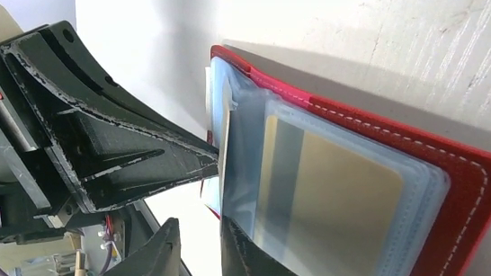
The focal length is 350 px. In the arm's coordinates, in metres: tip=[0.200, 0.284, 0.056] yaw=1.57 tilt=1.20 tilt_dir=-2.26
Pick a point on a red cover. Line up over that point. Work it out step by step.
Red cover: pixel (459, 227)
Going straight down, the gripper lands at: (285, 209)
Error right in the picture ≈ 0.081 m
Error up in the picture ≈ 0.020 m, after correcting for the viewing angle (in raw pixels, the point is below the landing spot)
Picture right, in the arm's axes = (cos(yaw), sin(yaw)) = (cos(1.57), sin(1.57)) = (0.001, 1.000)
Picture up, in the arm's axes = (-sin(yaw), cos(yaw)) = (-1.000, 0.001)
Move = error right × picture right + error up × picture up = 0.081 × (0.001, 1.000) + 0.020 × (-1.000, 0.001) = (-0.020, 0.081) m
Goal = tip + move = (0.200, 0.284) + (-0.020, 0.081) = (0.180, 0.365) m
Distance to move = √((-0.020)² + 0.081²) = 0.083 m
Lined up to begin with (within 0.02 m)? 0.083 ≥ 0.02, so no
